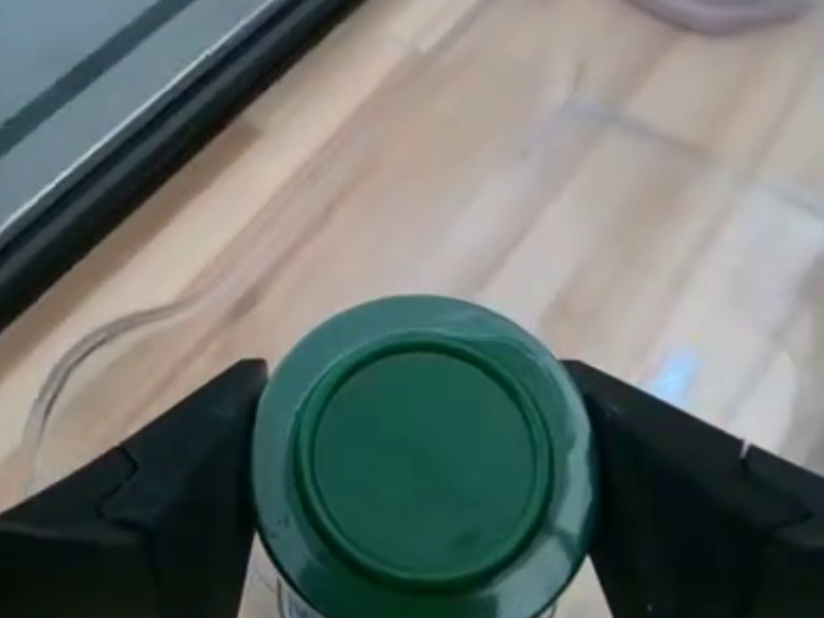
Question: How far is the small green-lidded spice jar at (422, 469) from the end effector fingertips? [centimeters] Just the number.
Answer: 3.0

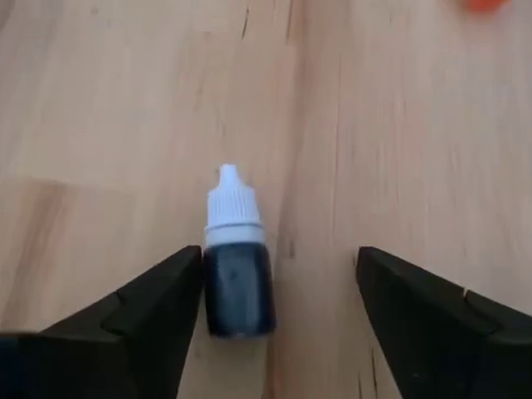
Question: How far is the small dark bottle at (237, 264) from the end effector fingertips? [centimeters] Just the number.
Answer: 2.5

